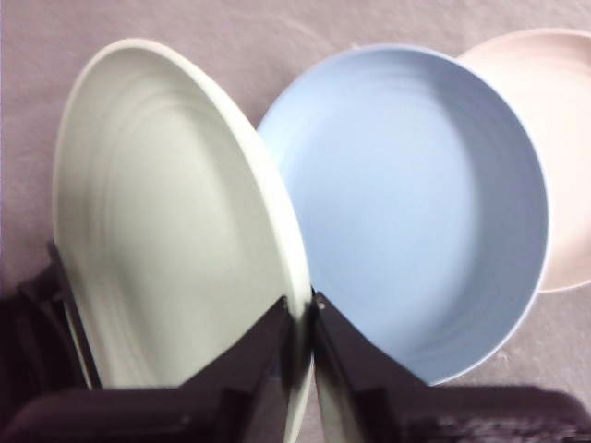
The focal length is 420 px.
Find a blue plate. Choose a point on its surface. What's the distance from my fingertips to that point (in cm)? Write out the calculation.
Where the fingertips would meet: pixel (302, 306), depth ≈ 13.3 cm
Blue plate: pixel (409, 165), depth ≈ 25.5 cm
Forward = object depth − fingertip depth = 25.5 − 13.3 = 12.2 cm
Right of the fingertips ≈ 6.5 cm
Down from the fingertips ≈ -6.1 cm
Total distance = √(forward² + right² + down²) = √(12.2² + 6.5² + (-6.1)²) = 15.1 cm
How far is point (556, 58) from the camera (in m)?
0.312
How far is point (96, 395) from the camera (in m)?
0.056
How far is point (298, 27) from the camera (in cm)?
45.1
